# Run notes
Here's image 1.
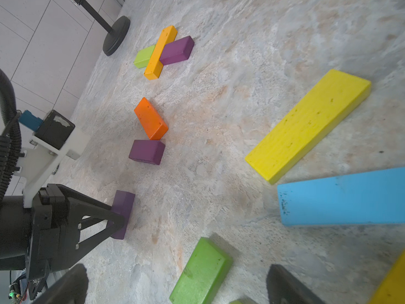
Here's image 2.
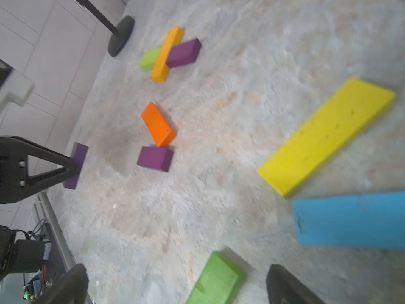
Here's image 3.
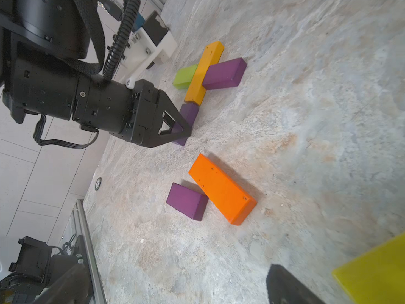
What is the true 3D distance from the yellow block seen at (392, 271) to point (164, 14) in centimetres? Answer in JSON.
{"estimate_cm": 73.2}
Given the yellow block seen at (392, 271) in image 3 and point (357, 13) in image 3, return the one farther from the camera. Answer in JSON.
{"estimate": "point (357, 13) in image 3"}
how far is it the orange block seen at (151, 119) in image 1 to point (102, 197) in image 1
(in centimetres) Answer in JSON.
{"estimate_cm": 16.0}
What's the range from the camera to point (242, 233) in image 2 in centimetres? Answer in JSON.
{"estimate_cm": 16.9}
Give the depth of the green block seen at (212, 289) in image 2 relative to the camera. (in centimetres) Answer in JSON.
{"estimate_cm": 15.3}
